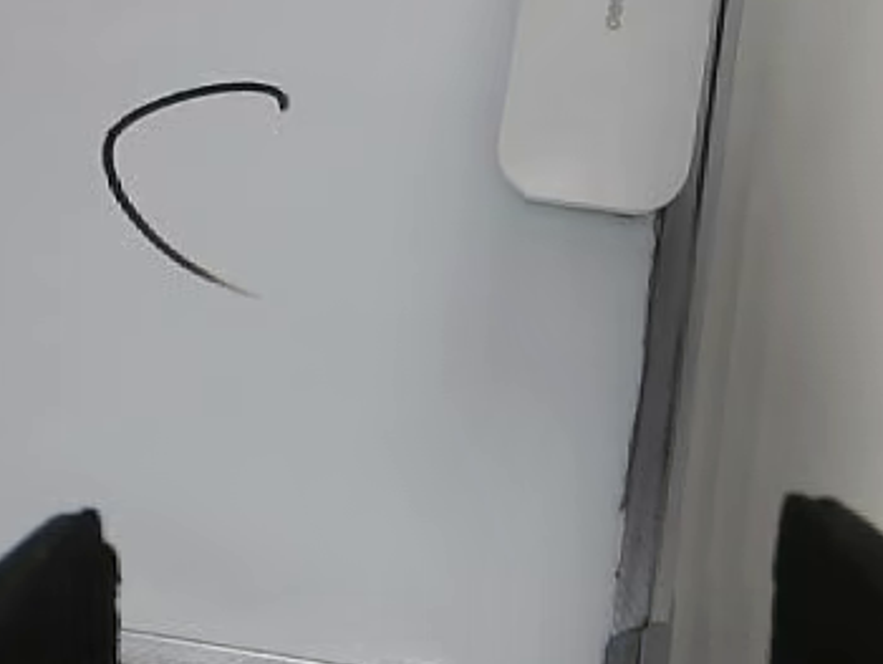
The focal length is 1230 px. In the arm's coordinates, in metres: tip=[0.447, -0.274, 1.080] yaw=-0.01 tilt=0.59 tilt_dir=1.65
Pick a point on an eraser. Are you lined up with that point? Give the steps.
Eraser: at (614, 11)
Going straight down, the gripper lands at: (475, 543)
Gap right in the picture ≈ 0.050 m
Gap up in the picture ≈ 0.182 m
Picture right, in the arm's axes = (cos(yaw), sin(yaw)) = (cos(-0.01), sin(-0.01)) = (1.000, -0.010)
Picture up, in the arm's axes = (-sin(yaw), cos(yaw)) = (0.010, 1.000)
Move = gap right · picture right + gap up · picture up = 0.050 · (1.000, -0.010) + 0.182 · (0.010, 1.000) = (0.052, 0.181) m
Target = tip + move = (0.447, -0.274) + (0.052, 0.181) = (0.499, -0.093) m
Distance to move = √(0.052² + 0.181²) = 0.188 m
Lined up (within 0.02 m)? 0.188 ≥ 0.02, so no
